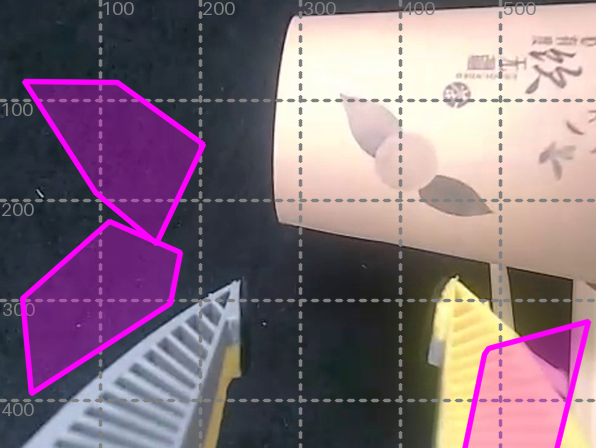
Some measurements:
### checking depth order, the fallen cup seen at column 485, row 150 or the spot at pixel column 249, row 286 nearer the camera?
Pretty sure it's the fallen cup seen at column 485, row 150.

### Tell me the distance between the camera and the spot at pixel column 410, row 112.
11.9 cm.

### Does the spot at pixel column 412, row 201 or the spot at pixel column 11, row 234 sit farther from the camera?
It would be the spot at pixel column 11, row 234.

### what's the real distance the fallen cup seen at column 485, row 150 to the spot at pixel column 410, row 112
Around 1.7 cm, point to point.

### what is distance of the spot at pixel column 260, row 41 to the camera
18.2 cm, roughly.

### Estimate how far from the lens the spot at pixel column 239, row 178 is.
Somewhere near 17.9 cm.

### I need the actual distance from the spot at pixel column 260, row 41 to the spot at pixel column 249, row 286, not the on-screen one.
roughly 7.7 cm

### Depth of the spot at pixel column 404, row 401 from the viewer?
Approximately 17.5 cm.

